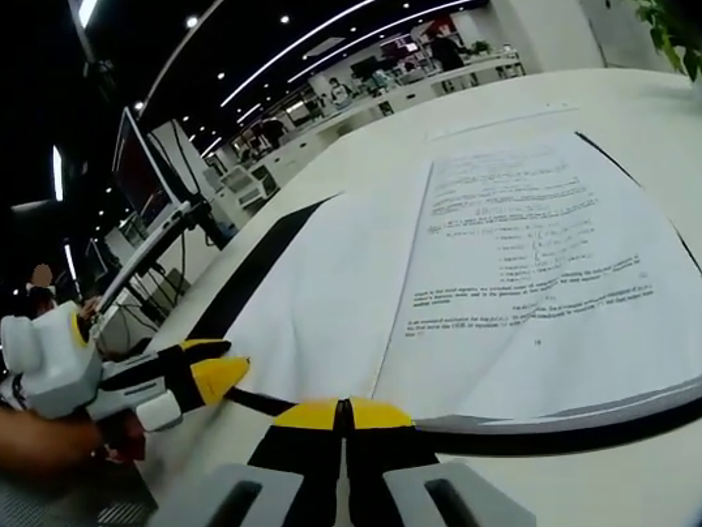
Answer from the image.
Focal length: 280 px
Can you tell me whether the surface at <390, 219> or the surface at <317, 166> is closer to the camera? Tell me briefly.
It's the surface at <390, 219>.
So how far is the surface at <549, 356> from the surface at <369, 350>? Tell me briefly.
About 90mm apart.
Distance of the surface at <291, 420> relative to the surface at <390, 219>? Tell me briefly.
Estimated: 200mm.
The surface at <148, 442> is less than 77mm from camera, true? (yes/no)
no
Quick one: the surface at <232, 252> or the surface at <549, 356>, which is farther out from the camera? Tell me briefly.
The surface at <232, 252> is the more distant one.
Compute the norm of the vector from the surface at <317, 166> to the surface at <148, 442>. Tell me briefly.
Best guess: 736mm.
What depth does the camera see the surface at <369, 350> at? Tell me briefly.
Depth: 141mm.
